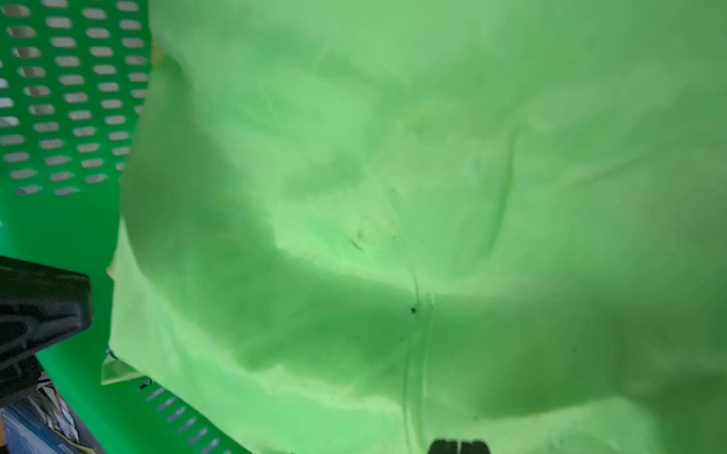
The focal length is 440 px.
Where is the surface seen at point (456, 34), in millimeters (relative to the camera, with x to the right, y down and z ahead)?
(20, -38, 91)

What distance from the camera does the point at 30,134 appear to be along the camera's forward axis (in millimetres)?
224

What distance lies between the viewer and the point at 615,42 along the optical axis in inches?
2.94

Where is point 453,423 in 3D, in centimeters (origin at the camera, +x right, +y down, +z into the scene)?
(2.3, 4.5, 10.5)

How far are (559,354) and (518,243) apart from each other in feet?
0.086

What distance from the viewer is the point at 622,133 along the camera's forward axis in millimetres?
78

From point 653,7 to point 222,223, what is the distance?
13.0 centimetres

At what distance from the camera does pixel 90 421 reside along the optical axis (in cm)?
20.9

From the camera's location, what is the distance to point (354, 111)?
11.2 centimetres

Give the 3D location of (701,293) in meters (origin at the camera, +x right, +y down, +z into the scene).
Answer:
(0.072, 0.013, 0.081)

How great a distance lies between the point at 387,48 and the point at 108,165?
189 millimetres

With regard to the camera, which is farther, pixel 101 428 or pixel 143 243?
pixel 101 428

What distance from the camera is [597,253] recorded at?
9.0 cm

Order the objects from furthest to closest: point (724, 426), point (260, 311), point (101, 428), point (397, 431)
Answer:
point (101, 428) → point (260, 311) → point (397, 431) → point (724, 426)

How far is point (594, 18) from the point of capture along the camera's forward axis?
7.5 centimetres

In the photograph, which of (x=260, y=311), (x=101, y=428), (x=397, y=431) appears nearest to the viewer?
(x=397, y=431)

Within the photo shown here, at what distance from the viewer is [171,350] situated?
0.528 ft

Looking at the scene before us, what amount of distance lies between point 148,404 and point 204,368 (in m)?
0.072

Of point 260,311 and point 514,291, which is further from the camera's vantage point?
point 260,311

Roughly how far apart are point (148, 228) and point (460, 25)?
0.385ft

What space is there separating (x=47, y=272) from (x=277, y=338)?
77 mm

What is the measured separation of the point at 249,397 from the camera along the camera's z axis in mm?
143

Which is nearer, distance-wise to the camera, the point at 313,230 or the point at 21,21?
the point at 313,230
